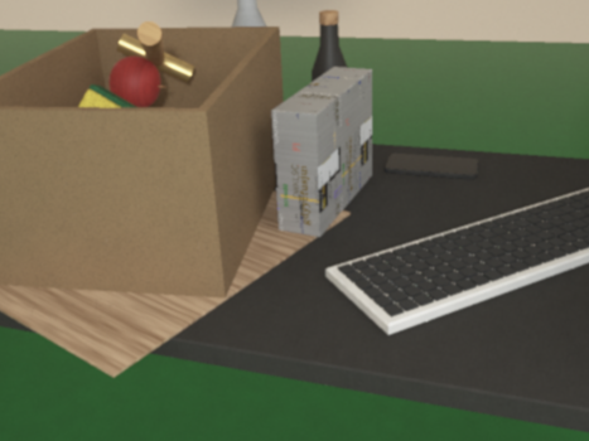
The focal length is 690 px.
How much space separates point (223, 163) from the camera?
757 millimetres

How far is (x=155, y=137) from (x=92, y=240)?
0.504 feet

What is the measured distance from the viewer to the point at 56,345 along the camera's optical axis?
1987mm

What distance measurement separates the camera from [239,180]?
0.83 m

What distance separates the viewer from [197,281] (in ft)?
2.56

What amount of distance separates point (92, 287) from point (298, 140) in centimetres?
30.1

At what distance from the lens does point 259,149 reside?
928mm

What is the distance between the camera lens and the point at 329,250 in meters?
0.88

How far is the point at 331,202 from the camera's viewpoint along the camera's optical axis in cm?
91.8

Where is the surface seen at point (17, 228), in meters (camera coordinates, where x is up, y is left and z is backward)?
(-0.009, 0.316, -0.788)

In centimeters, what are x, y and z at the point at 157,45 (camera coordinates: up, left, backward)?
(19.0, 14.9, -74.8)

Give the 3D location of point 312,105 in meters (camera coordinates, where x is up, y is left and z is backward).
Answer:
(0.143, -0.022, -0.857)

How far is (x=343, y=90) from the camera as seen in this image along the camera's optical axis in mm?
908

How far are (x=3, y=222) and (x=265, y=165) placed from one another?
354 millimetres

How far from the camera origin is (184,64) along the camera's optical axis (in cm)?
100.3

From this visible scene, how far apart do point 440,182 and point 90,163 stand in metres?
0.54
